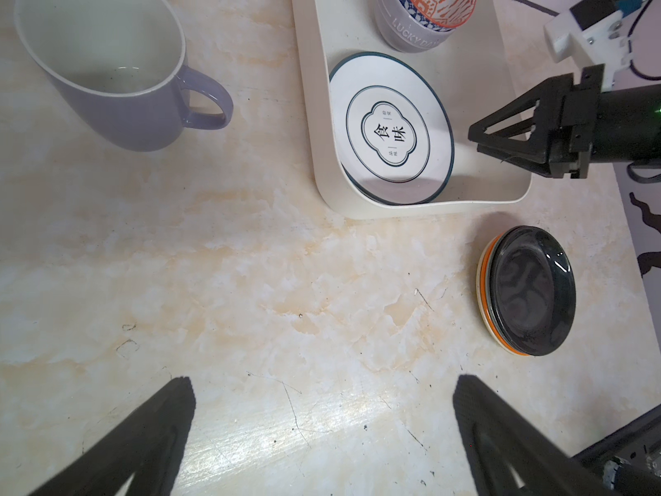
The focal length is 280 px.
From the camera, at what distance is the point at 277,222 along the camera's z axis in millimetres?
279

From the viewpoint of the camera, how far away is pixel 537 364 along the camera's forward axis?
0.401 meters

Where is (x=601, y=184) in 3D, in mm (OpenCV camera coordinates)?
(513, -113, 539)

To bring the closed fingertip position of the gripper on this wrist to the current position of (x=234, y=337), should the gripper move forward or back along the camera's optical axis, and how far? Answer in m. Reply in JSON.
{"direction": "forward", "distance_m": 0.153}

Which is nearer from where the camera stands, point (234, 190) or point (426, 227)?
point (234, 190)

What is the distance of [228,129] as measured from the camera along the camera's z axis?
271mm

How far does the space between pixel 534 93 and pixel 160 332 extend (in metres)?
0.387

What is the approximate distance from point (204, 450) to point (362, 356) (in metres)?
0.160

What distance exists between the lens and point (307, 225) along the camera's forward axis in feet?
0.958

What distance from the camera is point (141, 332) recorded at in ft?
0.728

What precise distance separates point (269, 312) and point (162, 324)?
90 millimetres

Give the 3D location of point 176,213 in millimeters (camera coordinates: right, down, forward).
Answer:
(-138, -29, 243)

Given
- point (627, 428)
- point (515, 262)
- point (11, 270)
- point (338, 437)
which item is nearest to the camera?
point (11, 270)

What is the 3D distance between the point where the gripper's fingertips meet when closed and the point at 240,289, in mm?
180

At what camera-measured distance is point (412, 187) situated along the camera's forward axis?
33.5cm

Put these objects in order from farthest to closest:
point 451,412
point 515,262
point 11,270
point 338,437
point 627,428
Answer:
1. point 627,428
2. point 515,262
3. point 451,412
4. point 338,437
5. point 11,270

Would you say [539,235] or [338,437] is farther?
[539,235]

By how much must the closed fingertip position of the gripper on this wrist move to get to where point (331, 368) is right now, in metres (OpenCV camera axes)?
(0.005, 0.064, 0.185)

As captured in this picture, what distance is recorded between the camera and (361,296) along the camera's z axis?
30.5cm

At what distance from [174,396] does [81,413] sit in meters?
0.192

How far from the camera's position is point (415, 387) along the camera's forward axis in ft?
1.039

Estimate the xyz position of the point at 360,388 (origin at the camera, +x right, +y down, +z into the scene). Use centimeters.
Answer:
(3.0, 13.4, 29.1)

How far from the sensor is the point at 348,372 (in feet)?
0.946

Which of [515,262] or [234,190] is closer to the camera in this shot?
[234,190]

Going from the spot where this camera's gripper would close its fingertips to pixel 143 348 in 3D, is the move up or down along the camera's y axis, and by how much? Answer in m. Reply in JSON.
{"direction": "down", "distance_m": 0.028}

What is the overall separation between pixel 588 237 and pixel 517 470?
589 millimetres

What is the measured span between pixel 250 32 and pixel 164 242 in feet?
0.761
